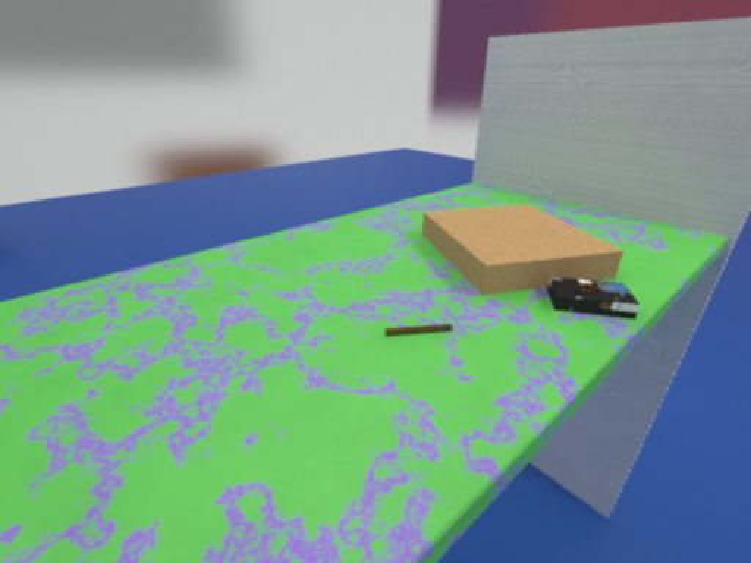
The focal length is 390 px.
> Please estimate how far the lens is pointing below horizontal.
28 deg.
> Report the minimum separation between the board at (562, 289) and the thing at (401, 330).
13.3 centimeters.
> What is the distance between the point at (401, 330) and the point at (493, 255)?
17.1 centimeters.
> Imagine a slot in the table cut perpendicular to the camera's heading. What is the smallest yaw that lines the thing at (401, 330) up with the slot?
8 deg.
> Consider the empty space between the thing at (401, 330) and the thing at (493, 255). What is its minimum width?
8.9 centimeters.
